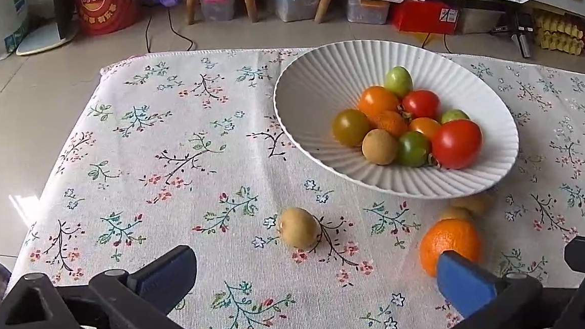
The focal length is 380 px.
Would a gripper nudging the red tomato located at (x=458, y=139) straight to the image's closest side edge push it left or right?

right

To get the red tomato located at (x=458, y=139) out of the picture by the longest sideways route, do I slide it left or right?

left

